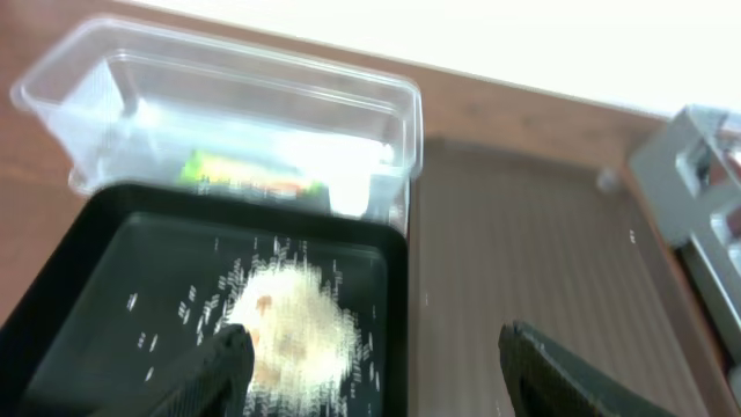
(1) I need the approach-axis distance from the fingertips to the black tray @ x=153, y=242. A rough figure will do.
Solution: About 8 inches
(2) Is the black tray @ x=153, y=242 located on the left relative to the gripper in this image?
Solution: Yes
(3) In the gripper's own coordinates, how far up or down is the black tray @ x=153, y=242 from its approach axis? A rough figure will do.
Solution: 4 inches down
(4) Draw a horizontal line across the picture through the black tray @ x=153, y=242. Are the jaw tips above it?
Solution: No
